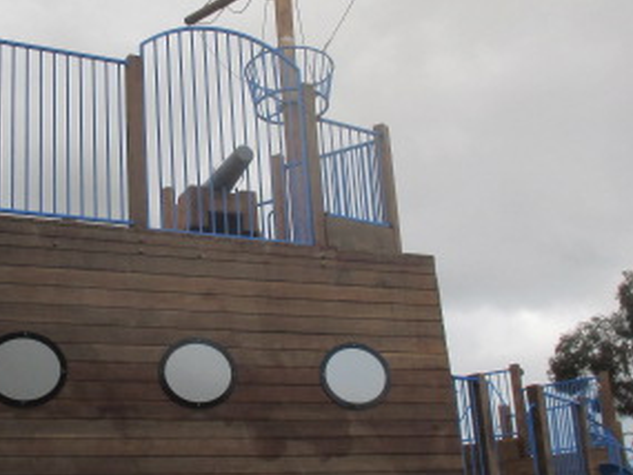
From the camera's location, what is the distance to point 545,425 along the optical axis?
1177cm

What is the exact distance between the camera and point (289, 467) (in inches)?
354

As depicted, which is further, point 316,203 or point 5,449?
point 316,203

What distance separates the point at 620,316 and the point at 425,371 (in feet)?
62.0

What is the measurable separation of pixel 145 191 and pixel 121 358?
4.86 feet

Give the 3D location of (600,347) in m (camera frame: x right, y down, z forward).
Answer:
(6.95, 2.72, 27.55)

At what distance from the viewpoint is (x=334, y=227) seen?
407 inches

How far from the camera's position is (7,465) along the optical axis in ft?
25.8

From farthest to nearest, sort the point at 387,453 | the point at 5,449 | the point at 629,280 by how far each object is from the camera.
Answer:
the point at 629,280
the point at 387,453
the point at 5,449

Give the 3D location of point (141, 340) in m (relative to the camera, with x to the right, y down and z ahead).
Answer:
(-1.41, 0.83, 8.65)

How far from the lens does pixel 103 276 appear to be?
341 inches

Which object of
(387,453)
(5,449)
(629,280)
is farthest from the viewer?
(629,280)

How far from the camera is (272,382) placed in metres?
9.13

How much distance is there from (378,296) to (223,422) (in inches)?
82.0

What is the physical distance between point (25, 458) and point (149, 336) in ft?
4.64

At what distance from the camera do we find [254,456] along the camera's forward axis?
8.85 m

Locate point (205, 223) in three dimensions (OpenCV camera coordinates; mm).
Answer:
(-1008, -129, 9830)

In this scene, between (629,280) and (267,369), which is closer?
(267,369)

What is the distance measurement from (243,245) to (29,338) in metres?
2.12

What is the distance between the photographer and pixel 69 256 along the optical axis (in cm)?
856

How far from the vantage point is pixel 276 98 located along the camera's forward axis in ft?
34.8

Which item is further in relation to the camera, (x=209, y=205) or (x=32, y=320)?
(x=209, y=205)

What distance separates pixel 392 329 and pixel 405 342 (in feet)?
0.58
